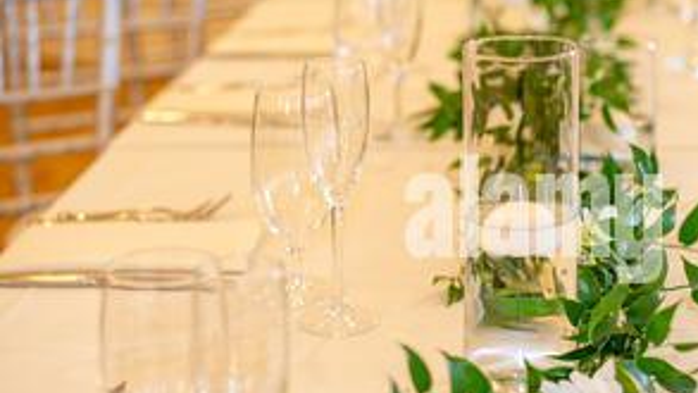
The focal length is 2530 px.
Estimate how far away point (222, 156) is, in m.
2.483
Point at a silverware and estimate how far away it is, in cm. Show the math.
Location: (136, 213)
Edge pixels: (29, 222), (229, 201)
Apparent size = sqrt((229 - 29)**2 + (222 - 201)**2) = 201 px
Actual size ~ 18.0 cm
Depth = focal length * actual size / apparent size = 2530 * 18.0 / 201 = 226.6 cm
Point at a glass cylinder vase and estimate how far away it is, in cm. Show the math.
Location: (518, 198)
Edge pixels: (508, 387), (525, 36)
Apparent size = sqrt((525 - 508)**2 + (387 - 36)**2) = 351 px
Actual size ~ 25.5 cm
Depth = focal length * actual size / apparent size = 2530 * 25.5 / 351 = 183.8 cm
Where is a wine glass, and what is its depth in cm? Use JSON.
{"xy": [160, 382], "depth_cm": 154.8}
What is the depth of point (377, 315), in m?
2.003
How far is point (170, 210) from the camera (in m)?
2.265
